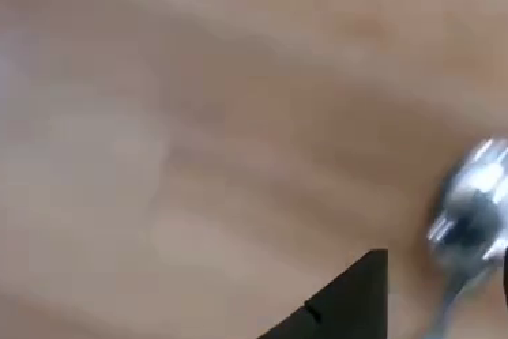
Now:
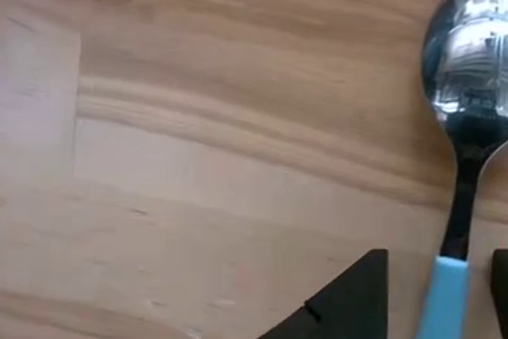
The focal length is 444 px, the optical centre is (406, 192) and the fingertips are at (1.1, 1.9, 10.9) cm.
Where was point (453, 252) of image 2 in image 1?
[433, 335]
